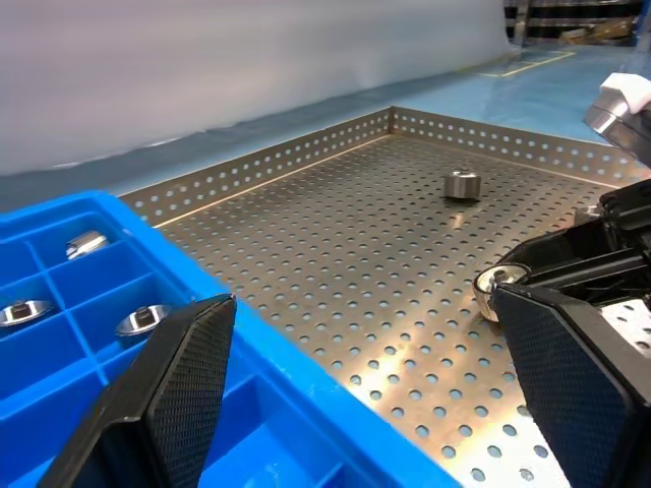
Prompt: Estimate how far from the lens the spot at pixel 353,351 is.
Response: 25.9 cm

Prompt: does the spot at pixel 68,237 sit further than 10 cm away from the lens
Response: yes

Prompt: How far is the spot at pixel 264,298 to the spot at pixel 516,320?
Response: 22.7 cm

Prompt: the depth at the spot at pixel 264,298?
Response: 30.2 cm

Prompt: What is the Euclidean distance between the spot at pixel 34,162 and the spot at pixel 283,255?
Response: 37.0 cm

Prompt: Could you estimate how far the spot at pixel 516,320 is from the camera?
Response: 9.6 cm

Prompt: In terms of distance to the camera, which is greater: the spot at pixel 392,445 or the spot at pixel 34,162?
Response: the spot at pixel 34,162

Prompt: what's the real distance the spot at pixel 392,445 to the spot at pixel 353,351
Response: 13.4 cm

